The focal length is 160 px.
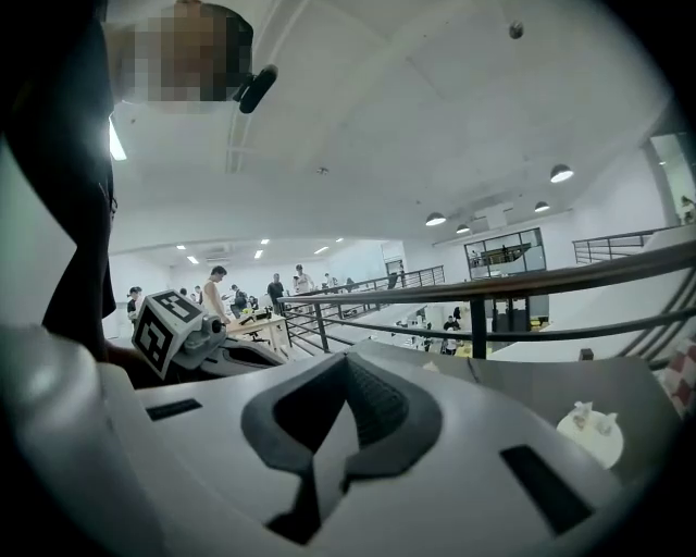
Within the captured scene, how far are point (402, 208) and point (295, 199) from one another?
314.8 cm

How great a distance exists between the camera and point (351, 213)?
427.0 cm

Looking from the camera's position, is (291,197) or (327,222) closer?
(291,197)

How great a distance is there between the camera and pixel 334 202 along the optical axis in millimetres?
3808

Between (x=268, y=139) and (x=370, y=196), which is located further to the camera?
(x=370, y=196)

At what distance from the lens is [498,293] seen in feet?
1.620

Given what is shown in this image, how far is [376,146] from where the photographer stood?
266.7 cm

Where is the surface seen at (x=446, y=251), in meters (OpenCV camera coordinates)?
(3.787, -0.924, 5.808)

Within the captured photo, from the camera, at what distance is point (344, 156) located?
2789 millimetres

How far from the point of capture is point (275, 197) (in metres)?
3.049

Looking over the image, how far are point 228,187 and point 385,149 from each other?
10.239 feet

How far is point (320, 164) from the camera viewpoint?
113.39 inches

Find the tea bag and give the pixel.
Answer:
(580, 418)

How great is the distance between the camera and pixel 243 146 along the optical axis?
2.020m

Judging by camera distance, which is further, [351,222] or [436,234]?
[436,234]

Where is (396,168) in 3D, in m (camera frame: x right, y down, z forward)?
(1.070, -2.425, 3.243)

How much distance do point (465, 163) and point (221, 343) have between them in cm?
509.2

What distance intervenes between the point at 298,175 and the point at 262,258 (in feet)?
13.923
